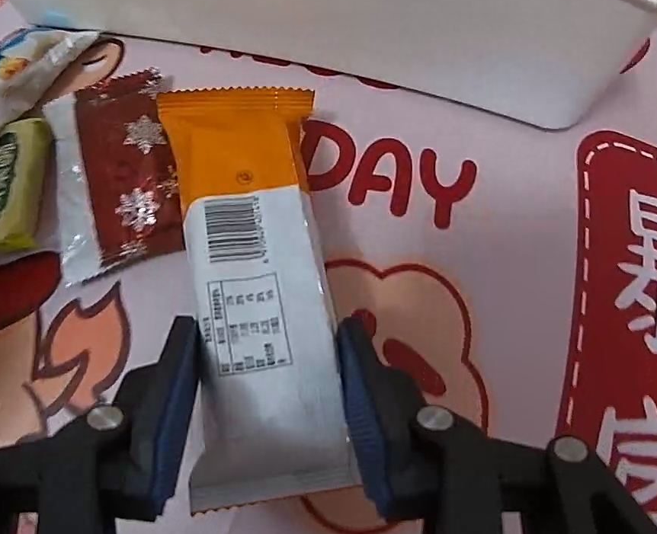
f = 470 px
What's the camera's distance to the spot at pixel (524,449)?
about 7.8 cm
What distance separates the spot at pixel (421,29) from the camera?
about 14.3 cm
In terms of distance to the camera, which is greater: the spot at pixel (100,24) or the spot at pixel (113,372)?
the spot at pixel (100,24)
